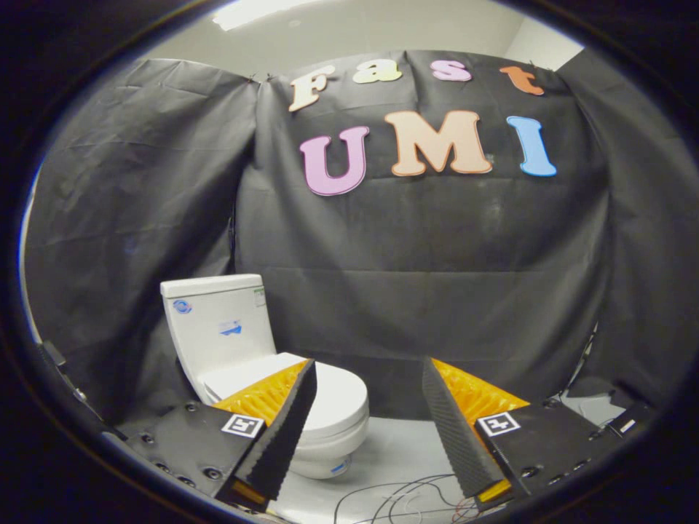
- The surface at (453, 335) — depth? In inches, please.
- Around 28.8 in.
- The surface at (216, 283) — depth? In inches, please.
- Around 24.6 in.
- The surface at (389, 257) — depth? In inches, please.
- Around 31.7 in.
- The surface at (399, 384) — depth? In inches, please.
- Around 31.5 in.
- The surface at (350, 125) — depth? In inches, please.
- Around 31.8 in.
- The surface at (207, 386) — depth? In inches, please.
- Around 17.7 in.
